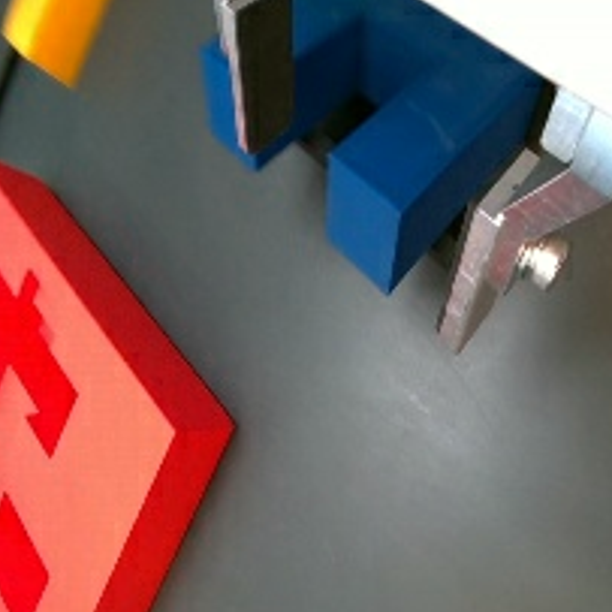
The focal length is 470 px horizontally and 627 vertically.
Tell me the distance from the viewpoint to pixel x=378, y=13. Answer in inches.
Roughly 7.9 in.
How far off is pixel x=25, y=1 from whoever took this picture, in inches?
Roughly 13.5 in.
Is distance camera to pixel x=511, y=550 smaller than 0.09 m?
No.
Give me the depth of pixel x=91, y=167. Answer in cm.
Roughly 35.0 cm.
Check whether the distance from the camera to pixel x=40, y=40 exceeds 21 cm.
Yes.
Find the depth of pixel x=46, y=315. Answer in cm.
Roughly 29.0 cm.
